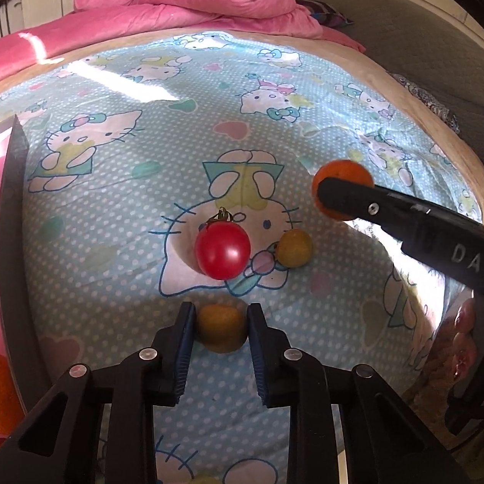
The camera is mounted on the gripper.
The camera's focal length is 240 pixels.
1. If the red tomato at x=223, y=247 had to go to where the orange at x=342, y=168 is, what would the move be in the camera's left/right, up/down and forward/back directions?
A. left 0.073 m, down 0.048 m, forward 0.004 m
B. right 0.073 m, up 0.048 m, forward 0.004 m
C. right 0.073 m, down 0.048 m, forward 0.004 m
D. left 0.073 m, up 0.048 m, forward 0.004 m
B
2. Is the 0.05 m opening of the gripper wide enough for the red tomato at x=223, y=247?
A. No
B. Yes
B
